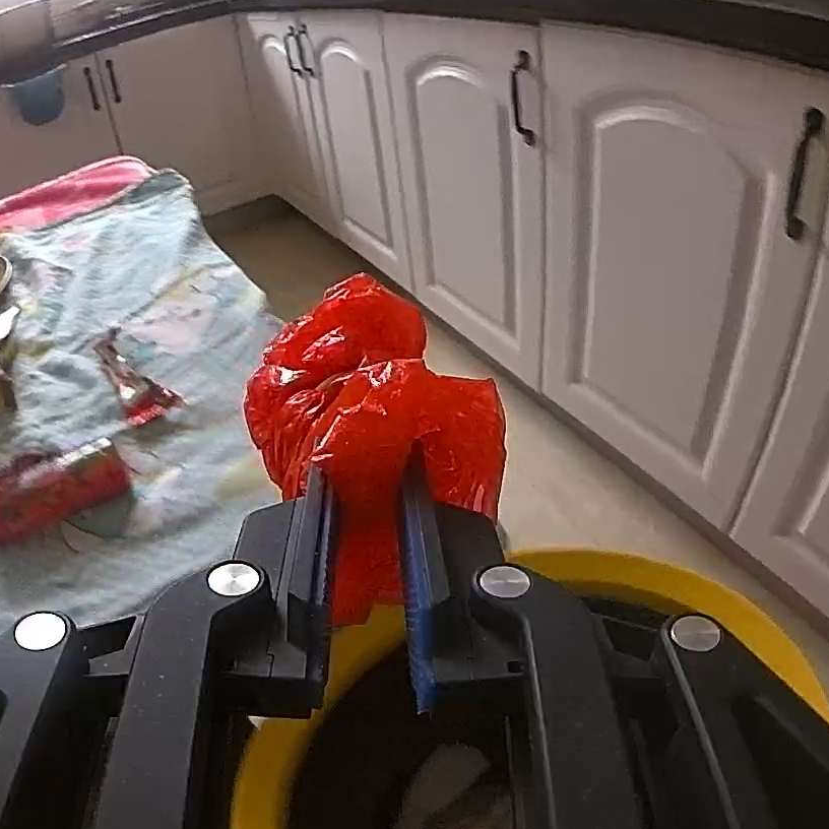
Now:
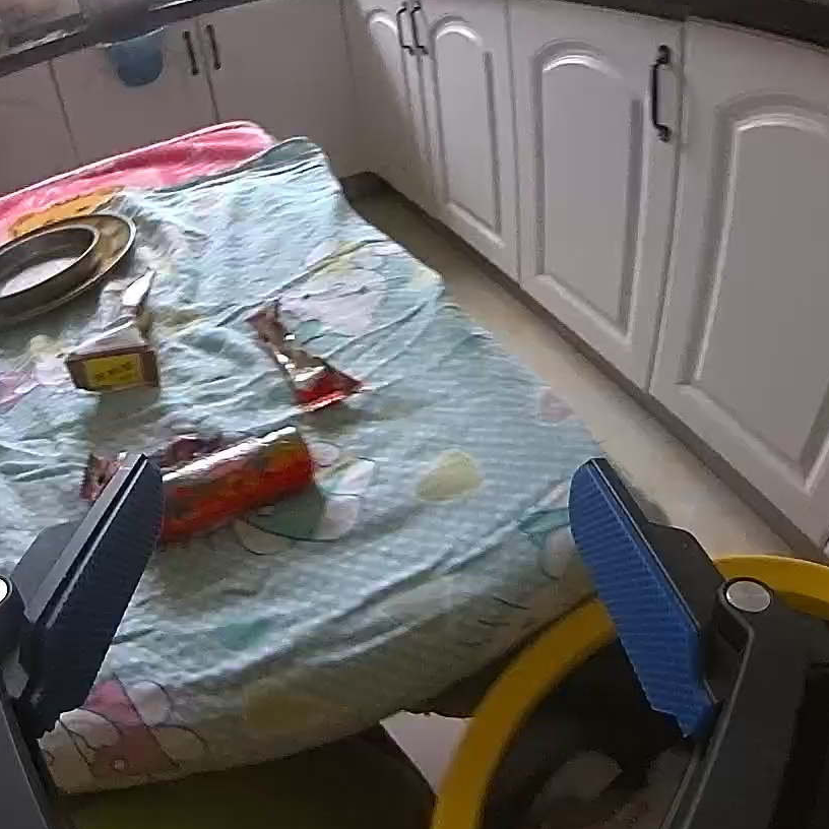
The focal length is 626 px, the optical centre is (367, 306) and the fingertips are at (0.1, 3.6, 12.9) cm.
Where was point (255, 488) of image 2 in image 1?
[75, 495]
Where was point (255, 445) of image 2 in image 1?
[77, 457]
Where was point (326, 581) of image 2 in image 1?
[129, 573]
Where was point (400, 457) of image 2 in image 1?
[206, 463]
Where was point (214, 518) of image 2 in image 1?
[45, 522]
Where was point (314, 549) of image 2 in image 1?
[122, 545]
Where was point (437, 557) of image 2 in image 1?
[223, 549]
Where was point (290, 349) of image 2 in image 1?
[120, 371]
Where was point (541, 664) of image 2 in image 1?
[334, 663]
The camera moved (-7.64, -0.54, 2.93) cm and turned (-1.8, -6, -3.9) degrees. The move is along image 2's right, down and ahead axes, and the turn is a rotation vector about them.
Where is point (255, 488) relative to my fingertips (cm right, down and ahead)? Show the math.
Match in image 1: (75, 495)
Lens distortion: too large to triangulate
Depth: about 28.4 cm
Right of the camera: about -5.3 cm
Down from the camera: about 8.6 cm
Offset = (right, down, depth) - fingertips = (-5.3, 8.6, 28.4) - (0.1, 3.6, 12.9) = (-5.4, 5.0, 15.5) cm
If I closed now, would that point be between the fingertips? no
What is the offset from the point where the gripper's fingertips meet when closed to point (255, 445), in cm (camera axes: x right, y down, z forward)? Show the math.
Match in image 1: (77, 457)
Lens distortion: too large to triangulate
Depth: about 29.4 cm
Right of the camera: about -5.4 cm
Down from the camera: about 6.7 cm
Offset = (right, down, depth) - fingertips = (-5.4, 6.7, 29.4) - (0.1, 3.6, 12.9) = (-5.5, 3.1, 16.5) cm
If I closed now, would that point be between the fingertips? no
